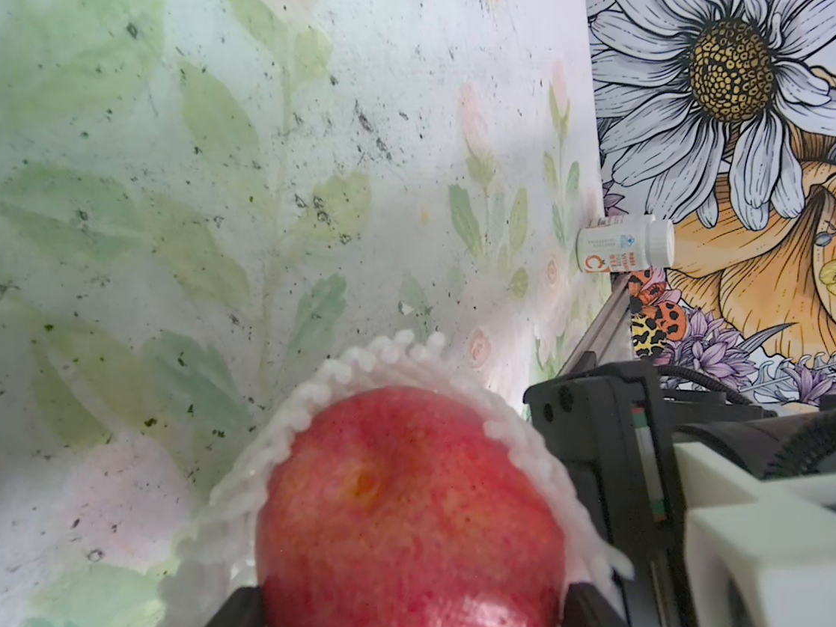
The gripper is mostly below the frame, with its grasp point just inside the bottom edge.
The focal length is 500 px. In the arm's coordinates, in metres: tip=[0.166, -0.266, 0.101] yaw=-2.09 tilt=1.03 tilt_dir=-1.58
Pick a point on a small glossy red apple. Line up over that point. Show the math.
Small glossy red apple: at (411, 559)
Where the gripper would land: (421, 617)
Gap right in the image ≈ -0.011 m
Gap up in the image ≈ 0.016 m
Image right, in the arm's axes = (cos(yaw), sin(yaw)) = (cos(-2.09), sin(-2.09)) = (-0.496, -0.868)
Image up, in the arm's axes = (-sin(yaw), cos(yaw)) = (0.868, -0.496)
Move = gap right × image right + gap up × image up = -0.011 × (-0.496, -0.868) + 0.016 × (0.868, -0.496) = (0.019, 0.002) m
New position = tip + move = (0.166, -0.266) + (0.019, 0.002) = (0.185, -0.264) m
Length of the move = √(0.019² + 0.002²) = 0.019 m
Lined up before the move (within 0.02 m)? 0.019 < 0.02, so yes
